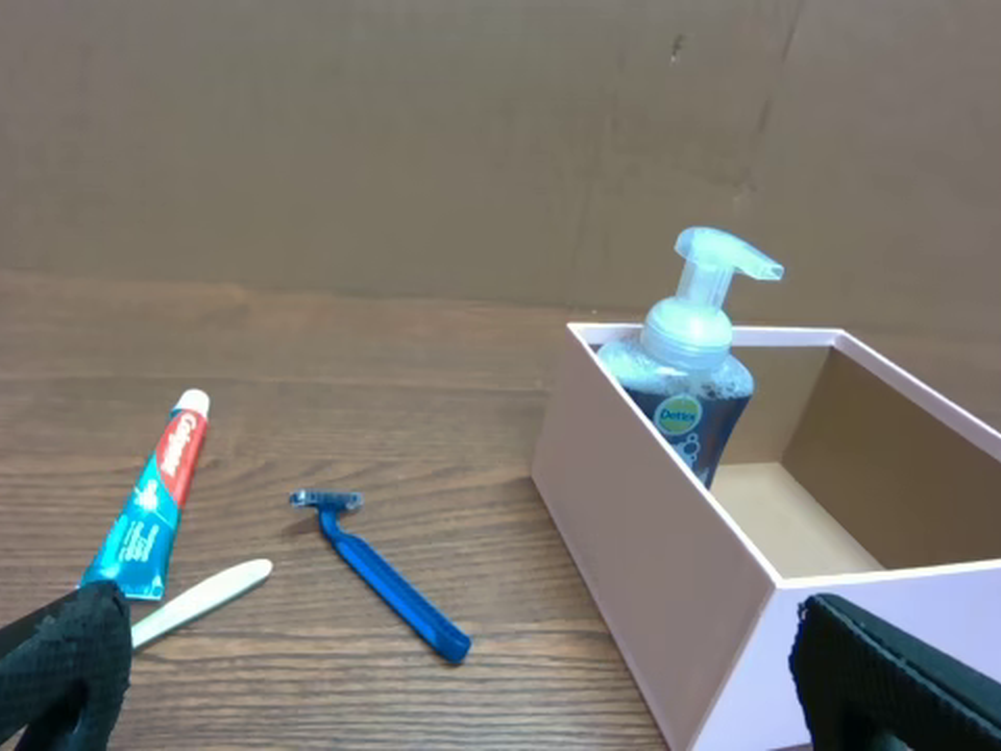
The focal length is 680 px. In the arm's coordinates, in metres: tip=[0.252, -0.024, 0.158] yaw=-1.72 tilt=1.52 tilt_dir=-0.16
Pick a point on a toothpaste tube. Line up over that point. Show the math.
Toothpaste tube: pixel (128, 562)
Going straight down, the gripper lands: below the picture
Gap right in the picture ≈ -0.125 m
Gap up in the picture ≈ 0.151 m
Picture right, in the arm's axes = (cos(yaw), sin(yaw)) = (cos(-1.72), sin(-1.72)) = (-0.149, -0.989)
Picture up, in the arm's axes = (-sin(yaw), cos(yaw)) = (0.989, -0.149)
Move = gap right × picture right + gap up × picture up = -0.125 × (-0.149, -0.989) + 0.151 × (0.989, -0.149) = (0.168, 0.101) m
Goal = tip + move = (0.252, -0.024) + (0.168, 0.101) = (0.420, 0.077) m
Distance to move = √(0.168² + 0.101²) = 0.196 m
Already lined up (within 0.02 m)? 0.196 ≥ 0.02, so no
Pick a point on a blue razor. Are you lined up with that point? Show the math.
Blue razor: pixel (332, 501)
Going straight down, the gripper lands: below the picture
Gap right in the picture ≈ -0.046 m
Gap up in the picture ≈ 0.210 m
Picture right, in the arm's axes = (cos(yaw), sin(yaw)) = (cos(-1.72), sin(-1.72)) = (-0.149, -0.989)
Picture up, in the arm's axes = (-sin(yaw), cos(yaw)) = (0.989, -0.149)
Move = gap right × picture right + gap up × picture up = -0.046 × (-0.149, -0.989) + 0.210 × (0.989, -0.149) = (0.215, 0.014) m
Goal = tip + move = (0.252, -0.024) + (0.215, 0.014) = (0.467, -0.010) m
Distance to move = √(0.215² + 0.014²) = 0.215 m
Lined up (within 0.02 m)? 0.215 ≥ 0.02, so no
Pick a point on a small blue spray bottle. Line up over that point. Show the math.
Small blue spray bottle: pixel (676, 368)
Going straight down, the gripper lands: below the picture
Gap right in the picture ≈ 0.112 m
Gap up in the picture ≈ 0.220 m
Picture right, in the arm's axes = (cos(yaw), sin(yaw)) = (cos(-1.72), sin(-1.72)) = (-0.149, -0.989)
Picture up, in the arm's axes = (-sin(yaw), cos(yaw)) = (0.989, -0.149)
Move = gap right × picture right + gap up × picture up = 0.112 × (-0.149, -0.989) + 0.220 × (0.989, -0.149) = (0.201, -0.144) m
Goal = tip + move = (0.252, -0.024) + (0.201, -0.144) = (0.453, -0.168) m
Distance to move = √(0.201² + (-0.144)²) = 0.247 m
Already lined up (within 0.02 m)? 0.247 ≥ 0.02, so no
